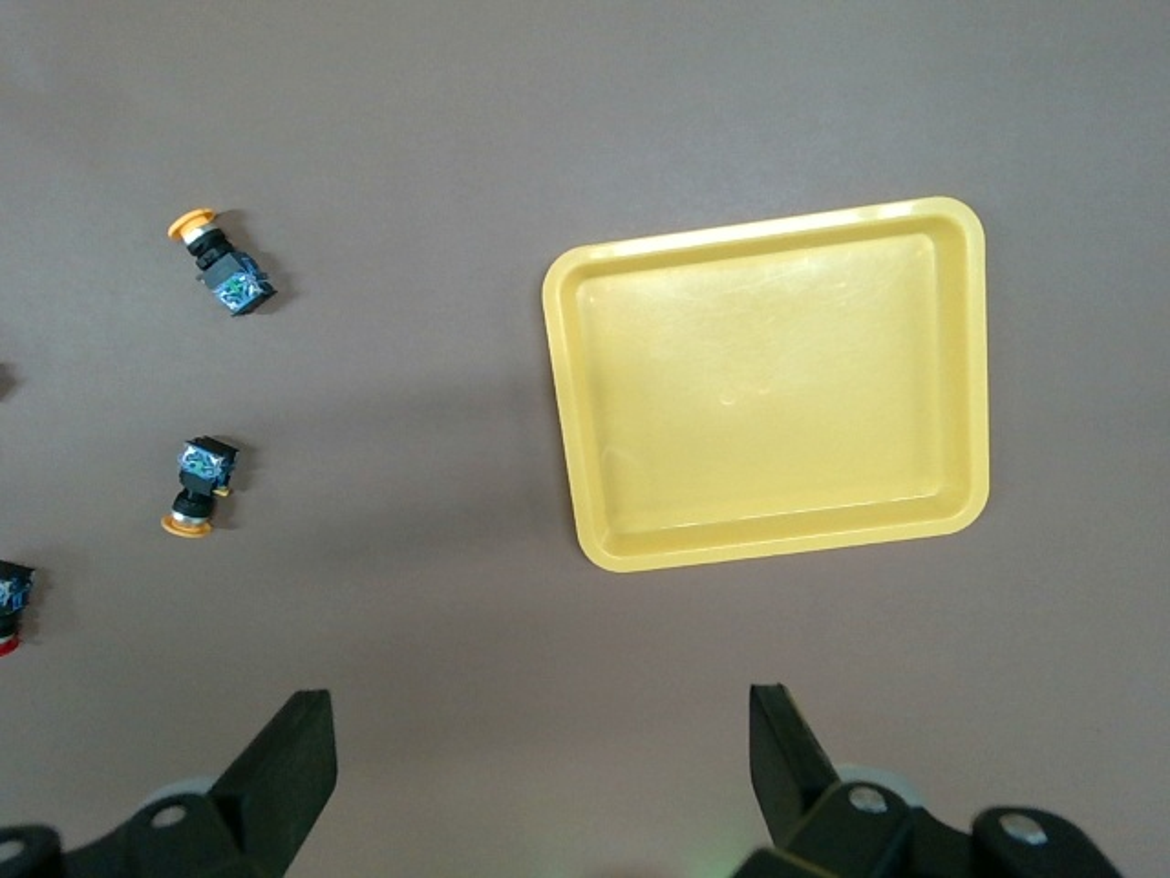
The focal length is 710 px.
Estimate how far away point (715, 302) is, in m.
0.562
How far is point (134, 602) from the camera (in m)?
0.638
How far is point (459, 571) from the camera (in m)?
0.620
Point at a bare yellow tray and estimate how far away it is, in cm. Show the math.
Position in the image: (565, 419)
Edges: (560, 415), (986, 360)
Apparent span = √((986 - 560)² + (415 - 360)²) = 430 px
Actual span ≈ 33.2 cm
Depth = focal length × actual span / apparent span = 710 × 33.2 / 430 = 54.8 cm
